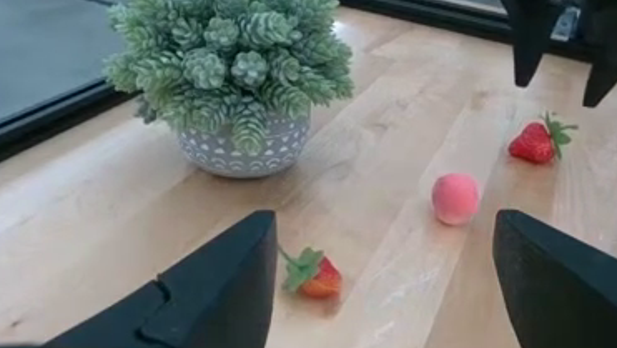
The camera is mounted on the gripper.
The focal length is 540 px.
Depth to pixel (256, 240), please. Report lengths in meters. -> 0.091
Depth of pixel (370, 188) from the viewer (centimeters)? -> 37.8
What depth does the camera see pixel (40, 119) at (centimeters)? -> 40.1
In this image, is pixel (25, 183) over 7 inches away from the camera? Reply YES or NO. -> YES
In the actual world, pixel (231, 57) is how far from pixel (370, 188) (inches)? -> 5.3
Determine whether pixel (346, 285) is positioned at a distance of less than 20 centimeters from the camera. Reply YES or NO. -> NO
